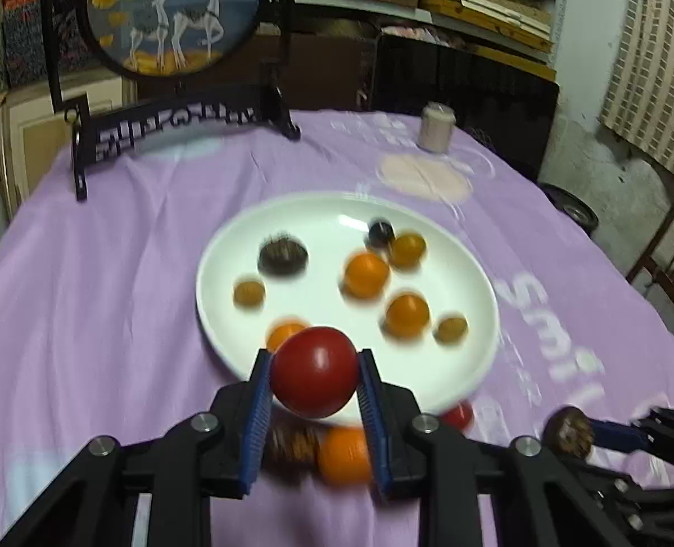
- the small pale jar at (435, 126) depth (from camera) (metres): 0.587
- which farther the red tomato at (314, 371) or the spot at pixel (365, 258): spot at pixel (365, 258)
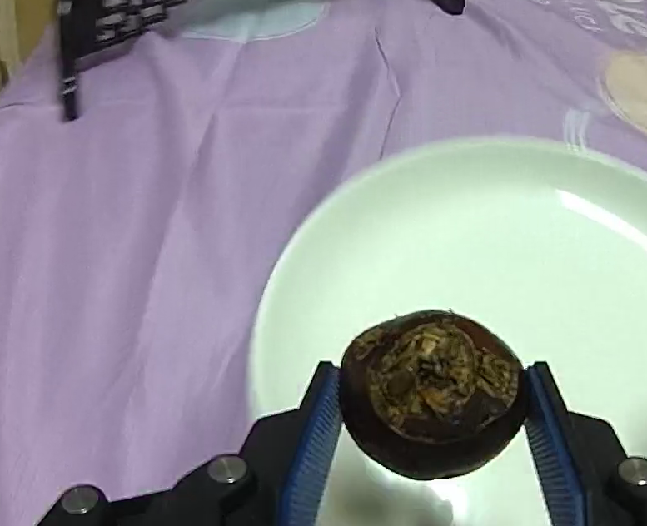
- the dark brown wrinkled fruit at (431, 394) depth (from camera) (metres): 0.100
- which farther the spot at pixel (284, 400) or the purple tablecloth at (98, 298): purple tablecloth at (98, 298)
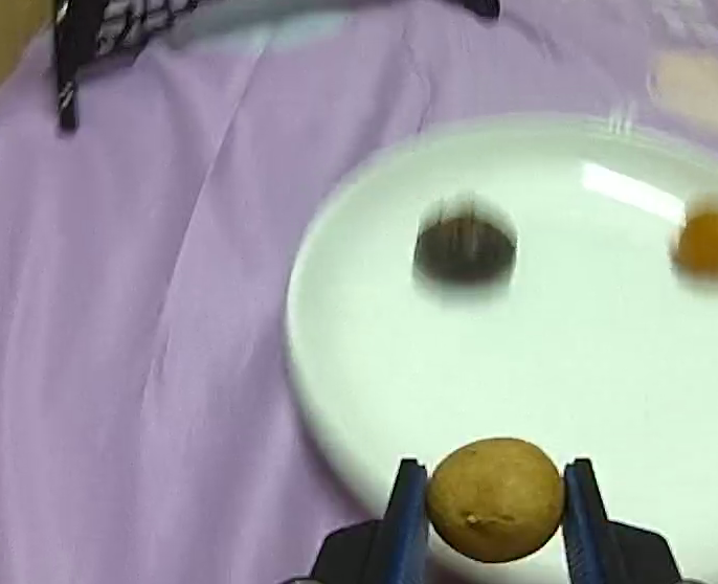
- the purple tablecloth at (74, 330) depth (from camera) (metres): 0.288
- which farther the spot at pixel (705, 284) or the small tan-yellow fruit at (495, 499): spot at pixel (705, 284)
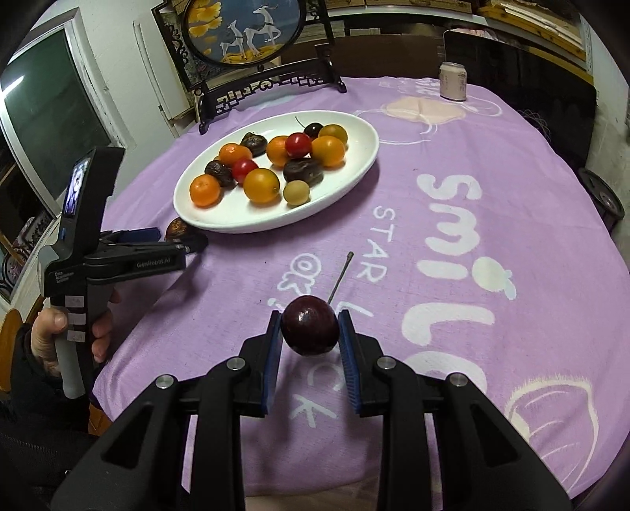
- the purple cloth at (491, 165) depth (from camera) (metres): 0.223
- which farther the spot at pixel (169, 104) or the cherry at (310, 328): spot at pixel (169, 104)
